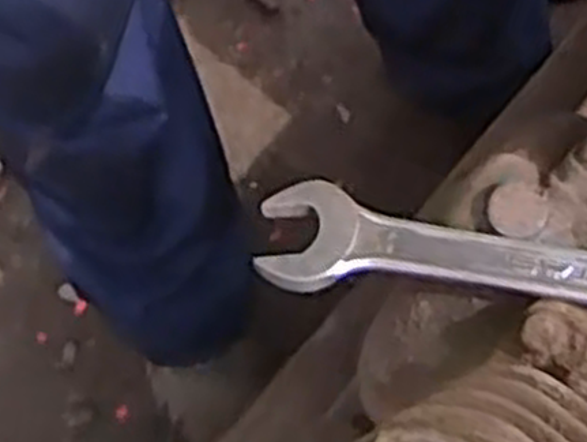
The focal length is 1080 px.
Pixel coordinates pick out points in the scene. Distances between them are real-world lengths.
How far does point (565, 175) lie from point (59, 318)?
2.553 ft

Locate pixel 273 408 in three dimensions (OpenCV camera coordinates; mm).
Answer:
(-12, 117, 691)

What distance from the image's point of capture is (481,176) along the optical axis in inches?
15.89

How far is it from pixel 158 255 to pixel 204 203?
63 millimetres

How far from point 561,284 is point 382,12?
1.947ft

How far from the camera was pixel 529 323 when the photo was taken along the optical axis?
1.210ft

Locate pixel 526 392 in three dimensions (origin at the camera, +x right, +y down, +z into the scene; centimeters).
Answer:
(7.1, 5.3, 32.8)

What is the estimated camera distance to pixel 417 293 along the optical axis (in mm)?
417

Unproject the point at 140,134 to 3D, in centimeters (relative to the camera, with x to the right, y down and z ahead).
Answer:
(-10.9, -6.3, 81.3)

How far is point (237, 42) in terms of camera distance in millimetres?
1141

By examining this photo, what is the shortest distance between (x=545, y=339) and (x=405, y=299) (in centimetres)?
7.4

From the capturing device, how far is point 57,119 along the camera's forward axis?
2.464 ft

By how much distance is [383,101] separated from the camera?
3.527ft

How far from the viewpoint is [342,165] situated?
3.521 feet

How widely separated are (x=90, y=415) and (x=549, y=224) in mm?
740

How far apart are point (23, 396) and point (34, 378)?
0.061ft

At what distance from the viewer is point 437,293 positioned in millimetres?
408

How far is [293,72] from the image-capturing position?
3.676ft
